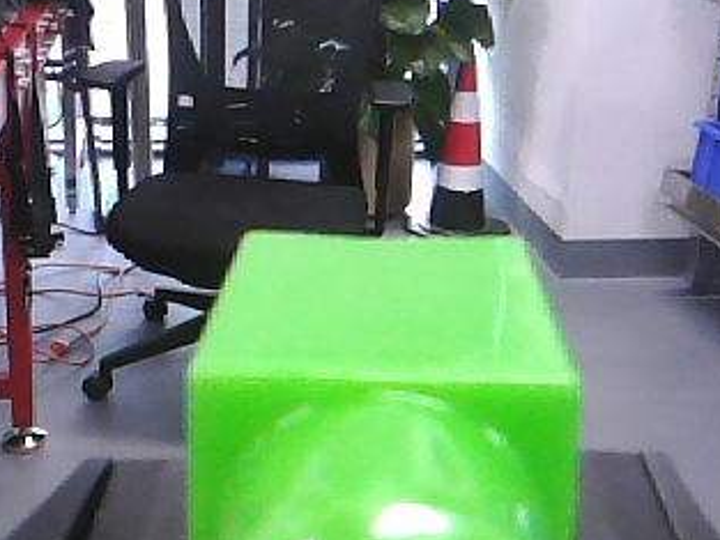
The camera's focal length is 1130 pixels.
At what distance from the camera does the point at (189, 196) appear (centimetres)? 222.8 centimetres
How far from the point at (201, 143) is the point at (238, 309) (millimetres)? 2344 millimetres
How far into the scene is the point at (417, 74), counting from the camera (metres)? 2.969 metres
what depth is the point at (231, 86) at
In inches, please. 93.5 inches
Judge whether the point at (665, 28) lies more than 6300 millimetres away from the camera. no
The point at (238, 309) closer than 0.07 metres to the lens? no
